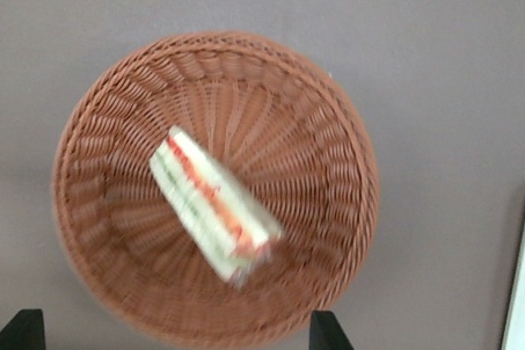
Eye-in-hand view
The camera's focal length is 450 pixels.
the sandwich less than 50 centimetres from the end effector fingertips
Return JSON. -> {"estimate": true}
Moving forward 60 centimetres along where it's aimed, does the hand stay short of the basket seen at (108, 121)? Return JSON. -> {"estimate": false}
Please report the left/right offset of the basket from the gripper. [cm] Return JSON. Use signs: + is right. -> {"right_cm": -8.5}
